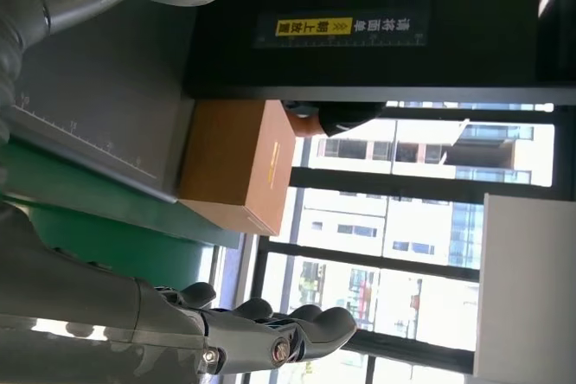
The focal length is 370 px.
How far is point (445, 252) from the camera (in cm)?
218.5
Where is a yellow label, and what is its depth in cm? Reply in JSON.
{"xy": [332, 26], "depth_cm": 44.3}
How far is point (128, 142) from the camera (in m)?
0.411
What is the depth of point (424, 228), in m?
2.239
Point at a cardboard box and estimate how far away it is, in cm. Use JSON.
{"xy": [235, 172], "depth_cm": 52.0}
